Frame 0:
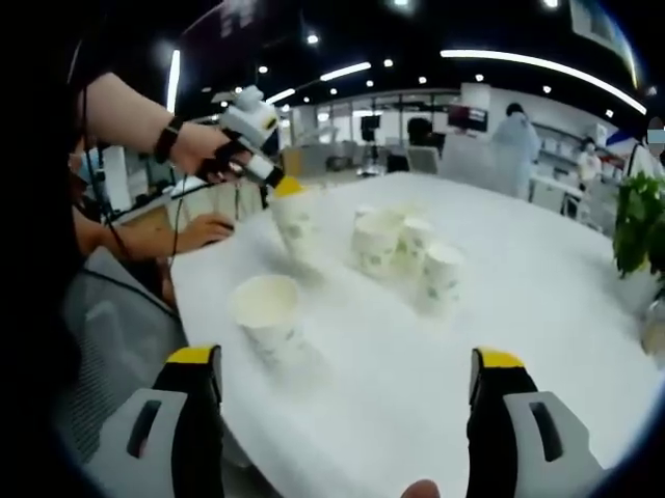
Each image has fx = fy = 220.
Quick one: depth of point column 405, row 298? roughly 30 centimetres
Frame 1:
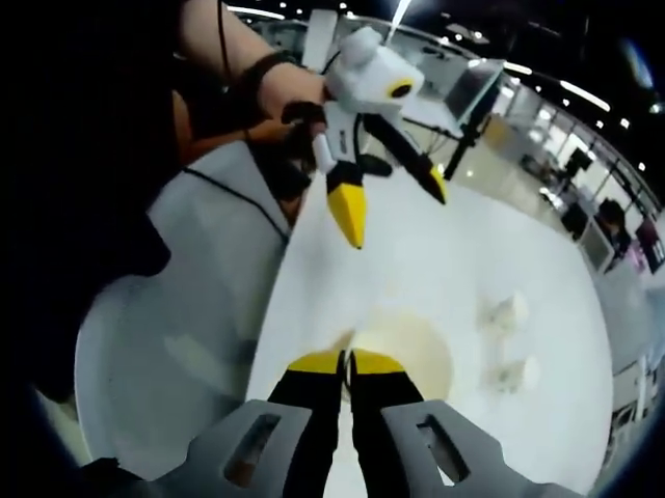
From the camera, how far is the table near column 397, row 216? roughly 42 centimetres
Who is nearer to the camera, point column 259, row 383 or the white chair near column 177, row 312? the white chair near column 177, row 312
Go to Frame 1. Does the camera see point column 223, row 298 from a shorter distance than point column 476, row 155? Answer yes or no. yes
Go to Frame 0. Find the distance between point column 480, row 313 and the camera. roughly 26 centimetres
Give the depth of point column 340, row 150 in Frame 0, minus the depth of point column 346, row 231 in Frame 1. 485 centimetres
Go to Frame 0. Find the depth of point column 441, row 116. roughly 414 centimetres
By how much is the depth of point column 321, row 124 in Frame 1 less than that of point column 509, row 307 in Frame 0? 8 centimetres
